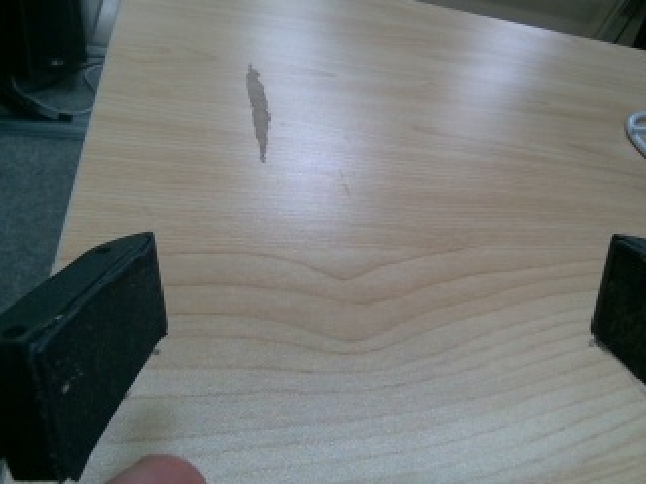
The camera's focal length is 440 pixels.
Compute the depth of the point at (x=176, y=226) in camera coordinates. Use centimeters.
15.6 centimeters
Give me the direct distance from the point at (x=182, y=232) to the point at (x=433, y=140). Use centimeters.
15.3 centimeters
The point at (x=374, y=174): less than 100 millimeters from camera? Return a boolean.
false
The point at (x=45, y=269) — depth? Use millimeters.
886 millimeters
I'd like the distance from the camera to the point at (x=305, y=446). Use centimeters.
11.4 centimeters
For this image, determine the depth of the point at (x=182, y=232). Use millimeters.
155 millimeters
